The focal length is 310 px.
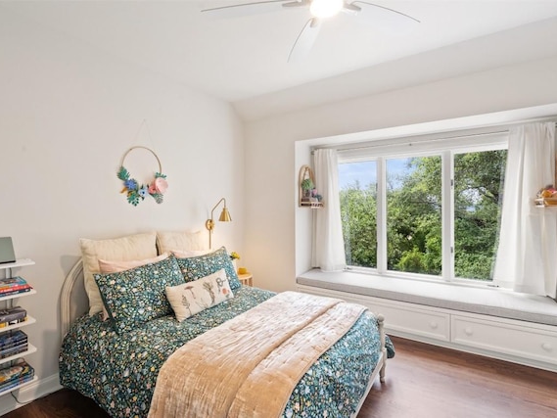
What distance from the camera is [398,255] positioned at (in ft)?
12.5

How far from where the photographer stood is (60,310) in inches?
89.5

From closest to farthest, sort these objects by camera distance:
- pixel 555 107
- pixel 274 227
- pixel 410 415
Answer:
1. pixel 410 415
2. pixel 555 107
3. pixel 274 227

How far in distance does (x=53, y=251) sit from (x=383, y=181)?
3.46 metres

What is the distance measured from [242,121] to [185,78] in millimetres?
1076

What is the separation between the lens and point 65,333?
2.27 meters

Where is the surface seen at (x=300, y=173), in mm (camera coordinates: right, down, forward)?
(269, -446, 3880)

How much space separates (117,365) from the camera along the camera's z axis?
1.75 metres

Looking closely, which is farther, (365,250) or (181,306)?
(365,250)

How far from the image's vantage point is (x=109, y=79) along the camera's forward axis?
8.51 ft

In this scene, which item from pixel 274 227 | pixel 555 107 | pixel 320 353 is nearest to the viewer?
pixel 320 353

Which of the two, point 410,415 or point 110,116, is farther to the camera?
point 110,116

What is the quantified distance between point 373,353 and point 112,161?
2549 millimetres

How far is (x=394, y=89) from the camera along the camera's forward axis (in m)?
3.08

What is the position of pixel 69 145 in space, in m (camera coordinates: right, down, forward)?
(-1.63, -0.49, 2.34)

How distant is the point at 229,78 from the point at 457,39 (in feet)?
6.68

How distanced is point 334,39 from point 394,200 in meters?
2.11

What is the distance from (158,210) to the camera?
9.80ft

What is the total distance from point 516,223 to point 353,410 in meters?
2.46

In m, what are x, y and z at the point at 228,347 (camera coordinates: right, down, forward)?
(-0.28, 0.76, 1.69)

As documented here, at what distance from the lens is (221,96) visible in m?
3.62

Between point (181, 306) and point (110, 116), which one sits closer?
point (181, 306)

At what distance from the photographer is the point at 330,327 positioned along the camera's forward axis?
198 cm
